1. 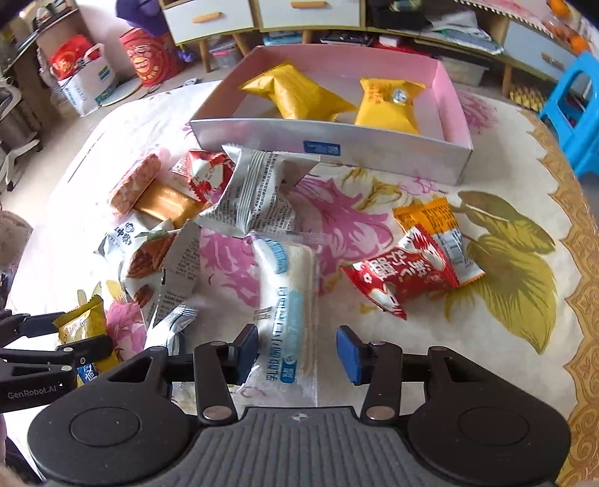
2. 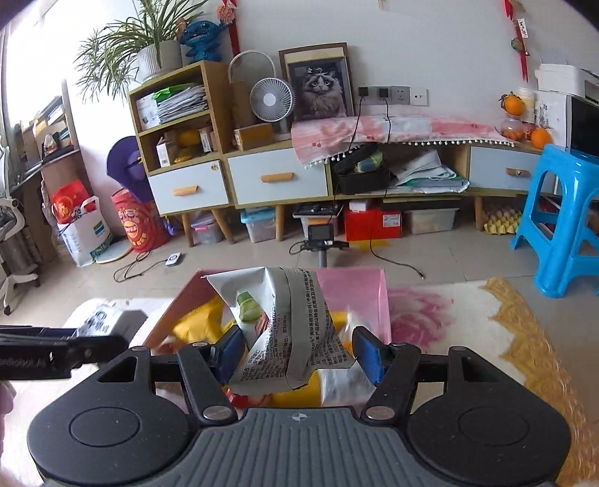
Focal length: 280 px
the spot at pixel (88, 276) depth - 123 centimetres.
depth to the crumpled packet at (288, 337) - 12 centimetres.
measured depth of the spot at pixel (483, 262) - 87 centimetres.
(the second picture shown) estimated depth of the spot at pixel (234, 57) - 96 centimetres.
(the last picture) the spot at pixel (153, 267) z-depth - 118 centimetres.
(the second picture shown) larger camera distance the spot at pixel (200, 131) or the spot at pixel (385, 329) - The spot at pixel (200, 131).
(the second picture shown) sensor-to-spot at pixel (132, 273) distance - 117 centimetres.
